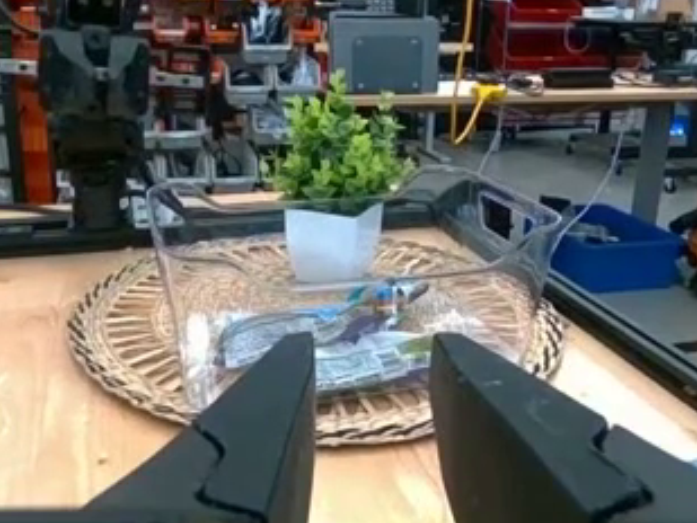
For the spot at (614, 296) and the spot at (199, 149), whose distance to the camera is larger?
spot at (614, 296)

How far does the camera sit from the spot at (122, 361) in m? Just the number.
0.51

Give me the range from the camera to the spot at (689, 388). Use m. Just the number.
0.48

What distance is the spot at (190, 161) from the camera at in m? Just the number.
2.49

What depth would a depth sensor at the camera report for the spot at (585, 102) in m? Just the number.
2.88

